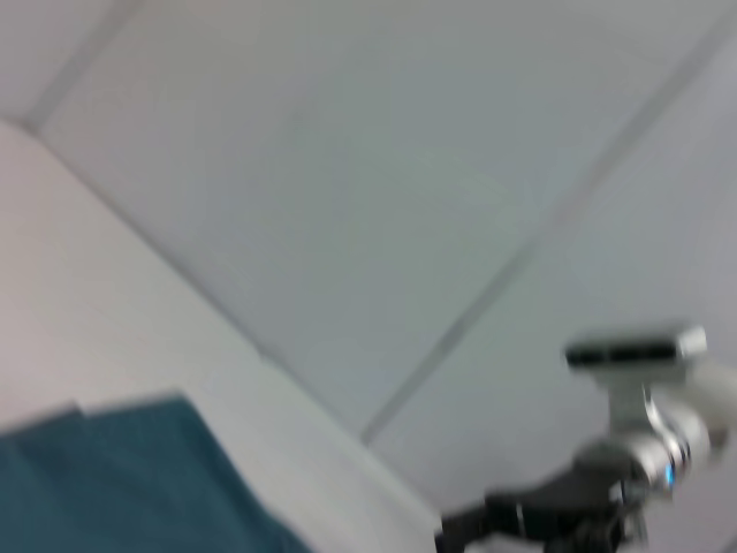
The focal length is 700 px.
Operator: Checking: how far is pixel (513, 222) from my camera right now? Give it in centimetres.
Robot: 85.0
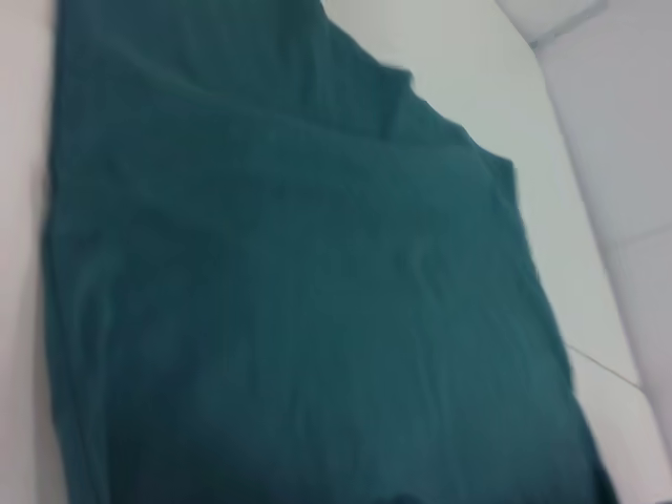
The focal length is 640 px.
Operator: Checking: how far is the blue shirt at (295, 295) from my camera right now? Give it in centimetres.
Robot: 33.8
